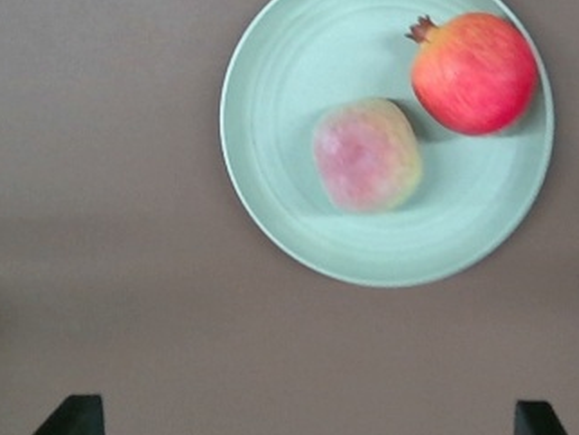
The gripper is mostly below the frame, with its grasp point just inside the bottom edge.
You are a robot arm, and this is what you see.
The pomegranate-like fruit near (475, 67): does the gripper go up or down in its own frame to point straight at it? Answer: up
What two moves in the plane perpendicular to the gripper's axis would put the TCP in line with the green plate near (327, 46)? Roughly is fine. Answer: left: 1 centimetre; up: 10 centimetres
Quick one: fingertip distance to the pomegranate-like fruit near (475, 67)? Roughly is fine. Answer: 29 centimetres
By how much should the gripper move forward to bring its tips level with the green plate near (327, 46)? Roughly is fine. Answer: 34 centimetres
